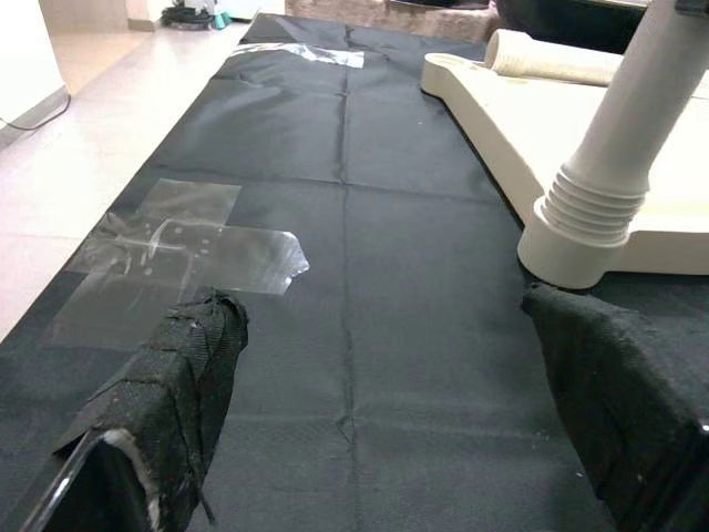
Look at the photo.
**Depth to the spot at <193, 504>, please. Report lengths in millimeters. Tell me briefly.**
Measured from the camera, the spot at <193, 504> is 75mm away.

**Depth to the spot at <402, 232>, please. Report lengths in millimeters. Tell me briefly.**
Measured from the camera, the spot at <402, 232> is 282mm away.

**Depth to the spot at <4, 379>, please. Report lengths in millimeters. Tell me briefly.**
Measured from the camera, the spot at <4, 379> is 167mm away.

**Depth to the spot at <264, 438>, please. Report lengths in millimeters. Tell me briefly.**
Measured from the camera, the spot at <264, 438> is 163mm away.

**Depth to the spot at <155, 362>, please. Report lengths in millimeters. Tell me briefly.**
Measured from the camera, the spot at <155, 362> is 68mm away.

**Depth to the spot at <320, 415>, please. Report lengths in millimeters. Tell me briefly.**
Measured from the camera, the spot at <320, 415> is 174mm away.

